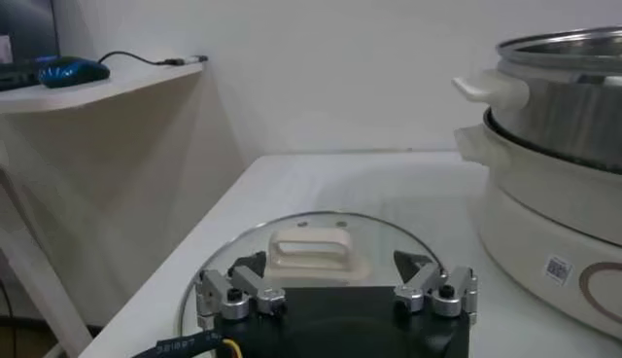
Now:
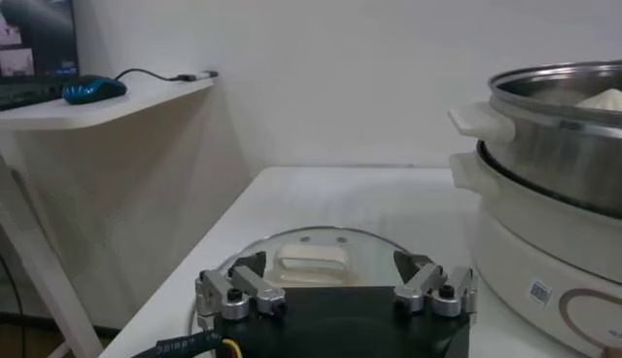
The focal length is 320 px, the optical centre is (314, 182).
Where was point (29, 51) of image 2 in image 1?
[7, 38]
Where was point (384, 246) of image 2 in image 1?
[387, 229]
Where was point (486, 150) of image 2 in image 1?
[494, 121]
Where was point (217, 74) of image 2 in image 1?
[207, 58]
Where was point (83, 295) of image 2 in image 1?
[75, 294]
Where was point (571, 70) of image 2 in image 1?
[584, 37]
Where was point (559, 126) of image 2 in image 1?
[578, 82]
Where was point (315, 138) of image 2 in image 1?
[310, 124]
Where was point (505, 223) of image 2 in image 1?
[518, 196]
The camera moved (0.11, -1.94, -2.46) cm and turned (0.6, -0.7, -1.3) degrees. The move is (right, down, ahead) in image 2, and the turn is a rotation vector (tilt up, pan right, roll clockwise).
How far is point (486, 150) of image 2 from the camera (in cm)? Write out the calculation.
In image 1: (494, 121)
Lens distortion: small
Corrected for the turn = (494, 121) rotated by (-0.6, 0.7, 1.3) degrees = (500, 128)
Parallax in y = 128 - 150 = -22 px
Pixels from centre = 128 - 182 = -54 px
Depth = (focal length * move down - pixels from centre * move ahead) / parallax = (320 * (-1.94) - (-54) * (-2.46)) / (-22) = (-620.8 - 132.84) / (-22) = -753.64 / (-22) = 34.3 cm
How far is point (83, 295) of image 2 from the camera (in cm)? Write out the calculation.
In image 1: (75, 294)
Lens distortion: small
Corrected for the turn = (75, 294) rotated by (-0.6, 0.7, 1.3) degrees = (78, 291)
Parallax in x = 78 - 83 = -5 px, too small to triangulate
Estimated depth ≈ 113.5 cm
